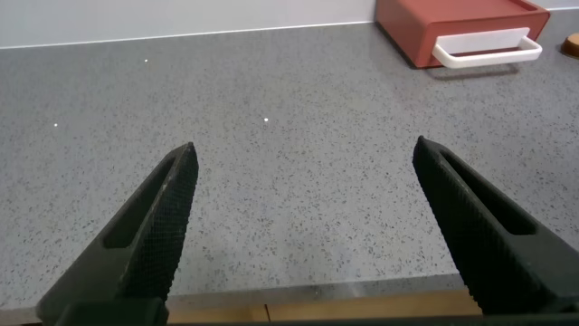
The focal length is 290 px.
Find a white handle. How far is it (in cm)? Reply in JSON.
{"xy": [461, 43], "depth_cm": 46.1}
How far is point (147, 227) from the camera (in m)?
0.077
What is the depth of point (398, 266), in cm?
26.3
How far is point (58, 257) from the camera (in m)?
0.282
